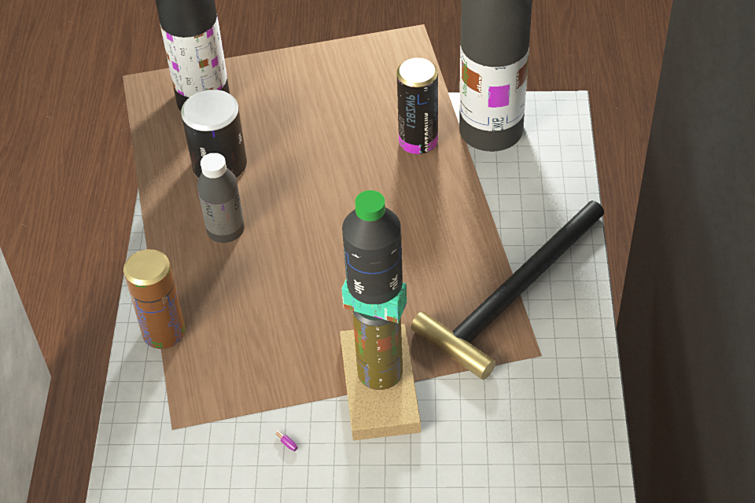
1. camera to the plug distance pls
Report lengths in metres.
1.56 m.
2. Estimate the real-world distance between the bottle seen at (373,250) and the plug seen at (287,441). Report lengths in metres.
0.30 m.
3. In this picture, how far from the camera is the can seen at (377,350)? Report lengths in metres.
1.51 m.
4. how wide would u say the bottle seen at (373,250) is
Report lengths in metres.
0.06 m.
